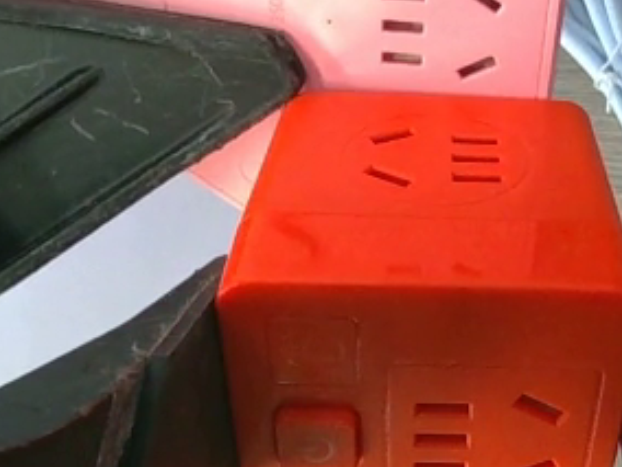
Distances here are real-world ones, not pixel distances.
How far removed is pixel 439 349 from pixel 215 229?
631 mm

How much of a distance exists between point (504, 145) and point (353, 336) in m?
0.044

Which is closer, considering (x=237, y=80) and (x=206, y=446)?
(x=206, y=446)

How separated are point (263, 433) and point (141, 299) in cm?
62.1

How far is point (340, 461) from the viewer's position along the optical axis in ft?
0.415

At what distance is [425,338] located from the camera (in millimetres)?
115

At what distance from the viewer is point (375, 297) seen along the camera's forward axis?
0.113m

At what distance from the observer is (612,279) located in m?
0.111

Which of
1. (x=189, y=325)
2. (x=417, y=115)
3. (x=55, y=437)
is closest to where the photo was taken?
(x=55, y=437)

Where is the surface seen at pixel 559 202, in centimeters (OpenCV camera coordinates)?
(3.7, -0.5, 12.6)

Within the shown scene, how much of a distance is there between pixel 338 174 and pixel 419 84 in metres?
0.036

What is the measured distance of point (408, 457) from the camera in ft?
0.413

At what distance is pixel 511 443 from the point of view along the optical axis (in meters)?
0.123

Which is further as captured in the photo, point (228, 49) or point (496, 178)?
point (228, 49)

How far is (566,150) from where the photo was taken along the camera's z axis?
0.450 ft

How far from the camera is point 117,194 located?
0.172 metres

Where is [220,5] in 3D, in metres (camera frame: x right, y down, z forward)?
(-0.017, -0.042, 0.162)

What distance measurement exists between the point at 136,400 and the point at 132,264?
64.0 cm

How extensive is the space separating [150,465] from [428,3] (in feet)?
0.306

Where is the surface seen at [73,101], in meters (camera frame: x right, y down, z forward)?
(-0.044, -0.025, 0.168)

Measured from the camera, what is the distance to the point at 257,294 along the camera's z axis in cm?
11.6

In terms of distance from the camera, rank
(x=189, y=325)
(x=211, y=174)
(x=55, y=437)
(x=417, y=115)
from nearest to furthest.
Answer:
(x=55, y=437), (x=189, y=325), (x=417, y=115), (x=211, y=174)

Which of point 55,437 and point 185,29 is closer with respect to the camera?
point 55,437
